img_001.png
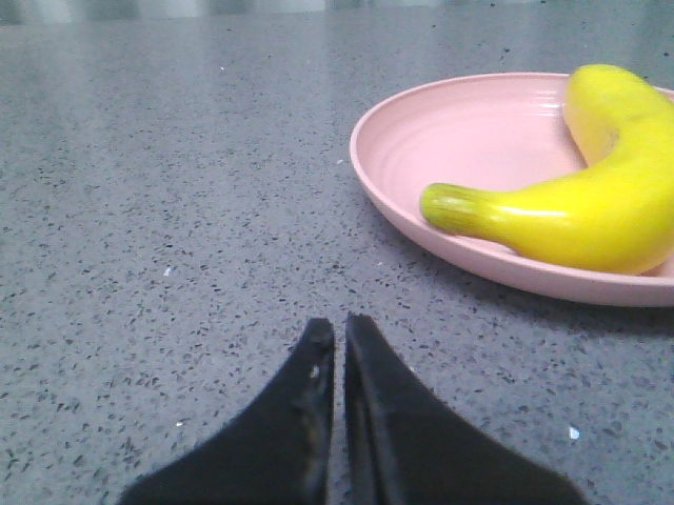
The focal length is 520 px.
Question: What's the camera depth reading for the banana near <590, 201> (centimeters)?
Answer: 17.7

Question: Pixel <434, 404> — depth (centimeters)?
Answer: 7.7

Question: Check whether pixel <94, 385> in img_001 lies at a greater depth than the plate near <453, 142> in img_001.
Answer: no

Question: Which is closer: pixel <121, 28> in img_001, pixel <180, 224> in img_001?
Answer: pixel <180, 224> in img_001

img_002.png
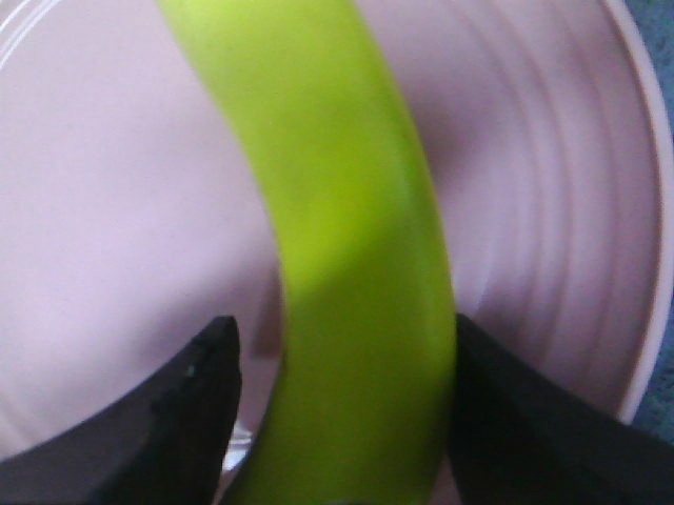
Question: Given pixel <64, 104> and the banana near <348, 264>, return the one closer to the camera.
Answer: banana near <348, 264>

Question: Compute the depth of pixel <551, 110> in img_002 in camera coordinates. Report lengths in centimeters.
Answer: 12.1

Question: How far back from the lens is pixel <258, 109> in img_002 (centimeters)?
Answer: 9.9

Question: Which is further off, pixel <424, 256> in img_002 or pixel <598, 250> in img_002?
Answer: pixel <598, 250> in img_002

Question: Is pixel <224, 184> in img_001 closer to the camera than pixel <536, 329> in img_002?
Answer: no

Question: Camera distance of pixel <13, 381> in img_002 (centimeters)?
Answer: 13.5

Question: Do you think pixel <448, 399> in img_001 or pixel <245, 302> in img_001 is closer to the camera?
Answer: pixel <448, 399> in img_001

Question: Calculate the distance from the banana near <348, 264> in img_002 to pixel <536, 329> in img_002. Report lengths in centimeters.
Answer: 5.7

